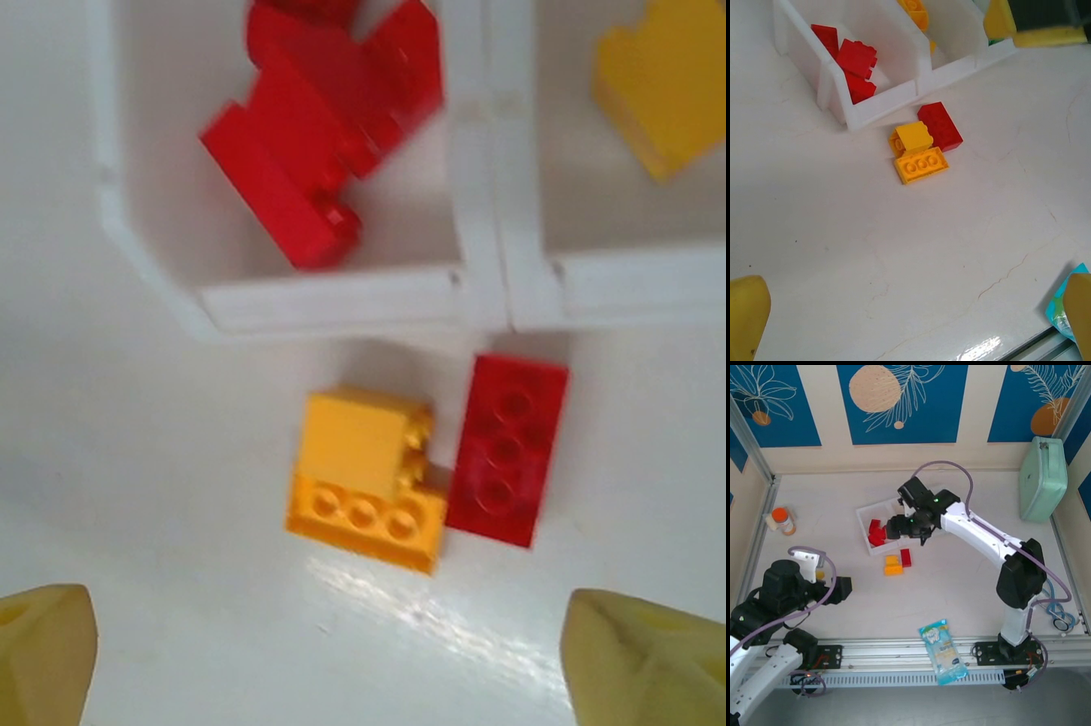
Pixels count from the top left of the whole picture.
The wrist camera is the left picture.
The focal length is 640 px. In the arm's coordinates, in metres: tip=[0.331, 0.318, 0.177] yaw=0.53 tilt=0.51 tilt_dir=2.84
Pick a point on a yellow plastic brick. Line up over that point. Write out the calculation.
Yellow plastic brick: pixel (683, 73)
Spot straight below the gripper: (471, 451)
Offset right in the image ~ 0.057 m
Offset up in the image ~ 0.114 m
Image right, in the arm's axes = (cos(yaw), sin(yaw)) = (cos(0.53), sin(0.53)) = (0.863, 0.506)
Image up, in the arm's axes = (-sin(yaw), cos(yaw)) = (-0.506, 0.863)
Move = offset right * image right + offset up * image up = 0.057 * (0.863, 0.506) + 0.114 * (-0.506, 0.863) = (-0.008, 0.127) m
Target = tip + move = (0.331, 0.318) + (-0.008, 0.127) = (0.323, 0.445) m
Length of the move = sqrt((-0.008)**2 + 0.127**2) = 0.127 m
Lined up before the move (within 0.02 m)? 0.127 >= 0.02, so no
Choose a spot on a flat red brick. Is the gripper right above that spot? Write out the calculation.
Flat red brick: pixel (507, 447)
Spot straight below the gripper: (471, 451)
Offset right in the image ~ 0.012 m
Offset up in the image ~ 0.002 m
Image right, in the arm's axes = (cos(yaw), sin(yaw)) = (cos(0.53), sin(0.53)) = (0.863, 0.506)
Image up, in the arm's axes = (-sin(yaw), cos(yaw)) = (-0.506, 0.863)
Move = offset right * image right + offset up * image up = 0.012 * (0.863, 0.506) + 0.002 * (-0.506, 0.863) = (0.009, 0.008) m
Target = tip + move = (0.331, 0.318) + (0.009, 0.008) = (0.340, 0.326) m
Length of the move = sqrt(0.009**2 + 0.008**2) = 0.012 m
Lined up (within 0.02 m)? 0.012 < 0.02, so yes
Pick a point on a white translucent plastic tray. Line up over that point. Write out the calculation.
White translucent plastic tray: pixel (325, 301)
Spot straight below the gripper: (471, 451)
Offset right in the image ~ -0.048 m
Offset up in the image ~ 0.051 m
Image right, in the arm's axes = (cos(yaw), sin(yaw)) = (cos(0.53), sin(0.53)) = (0.863, 0.506)
Image up, in the arm's axes = (-sin(yaw), cos(yaw)) = (-0.506, 0.863)
Move = offset right * image right + offset up * image up = -0.048 * (0.863, 0.506) + 0.051 * (-0.506, 0.863) = (-0.067, 0.020) m
Target = tip + move = (0.331, 0.318) + (-0.067, 0.020) = (0.264, 0.338) m
Length of the move = sqrt((-0.067)**2 + 0.020**2) = 0.070 m
Lined up before the move (within 0.02 m)? 0.070 >= 0.02, so no
